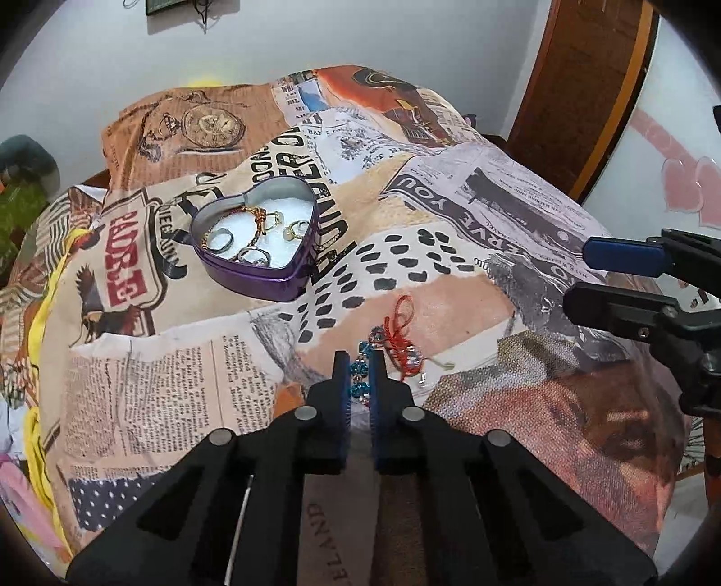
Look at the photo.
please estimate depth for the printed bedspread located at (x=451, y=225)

The printed bedspread located at (x=451, y=225) sits about 184 mm away.

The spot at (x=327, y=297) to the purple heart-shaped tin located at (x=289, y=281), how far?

About 32 mm.

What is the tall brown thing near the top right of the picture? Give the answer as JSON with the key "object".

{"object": "door"}

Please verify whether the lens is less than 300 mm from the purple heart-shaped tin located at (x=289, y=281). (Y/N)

Y

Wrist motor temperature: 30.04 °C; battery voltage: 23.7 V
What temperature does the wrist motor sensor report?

The wrist motor temperature is 30.04 °C.

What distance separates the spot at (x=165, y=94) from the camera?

Approximately 351 mm.

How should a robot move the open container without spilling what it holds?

Grip it gently by its outer sides and keep it level while lifting it slowly.

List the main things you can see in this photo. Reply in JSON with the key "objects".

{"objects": ["purple heart-shaped box", "rings and other jewelry", "red cord", "blue beaded jewelry", "newspaper-print cover", "brown door", "black gripper"]}

